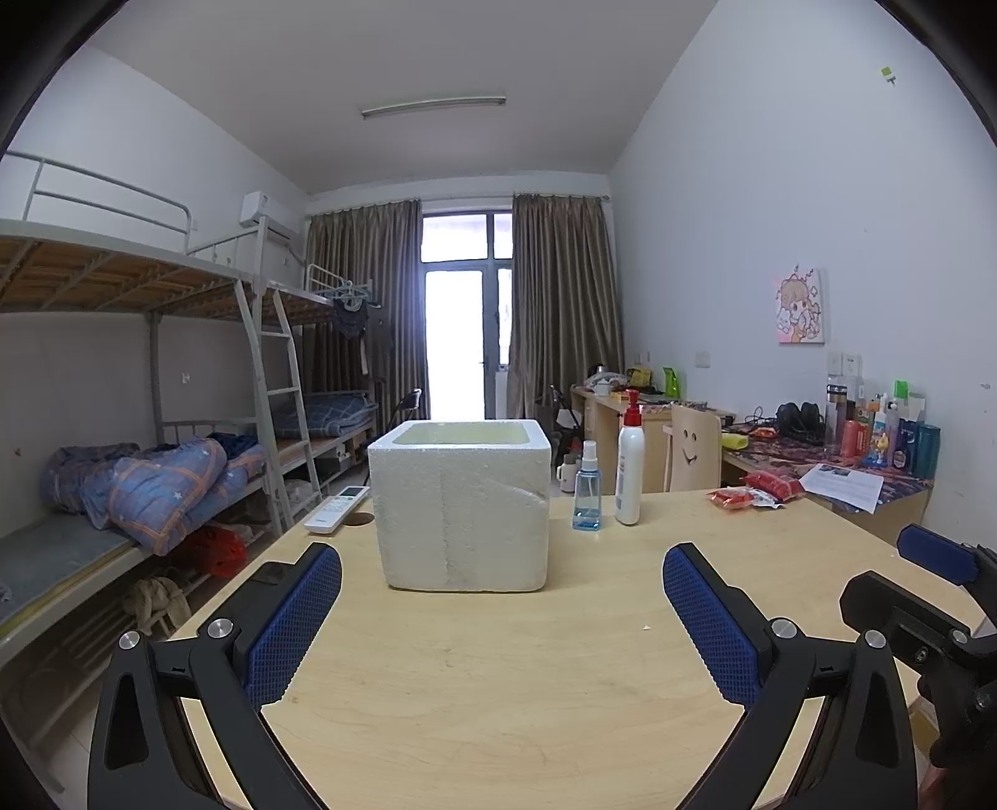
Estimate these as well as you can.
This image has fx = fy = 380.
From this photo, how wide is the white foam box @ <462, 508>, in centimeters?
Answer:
17.5 cm
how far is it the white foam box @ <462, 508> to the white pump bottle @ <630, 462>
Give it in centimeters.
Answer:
27.8 cm
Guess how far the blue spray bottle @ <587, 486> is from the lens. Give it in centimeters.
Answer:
52.9 cm
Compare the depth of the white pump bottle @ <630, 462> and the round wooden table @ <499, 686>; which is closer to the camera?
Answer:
the round wooden table
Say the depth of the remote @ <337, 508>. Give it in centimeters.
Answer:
57.1 cm
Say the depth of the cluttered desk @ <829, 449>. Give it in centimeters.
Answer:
87.3 cm
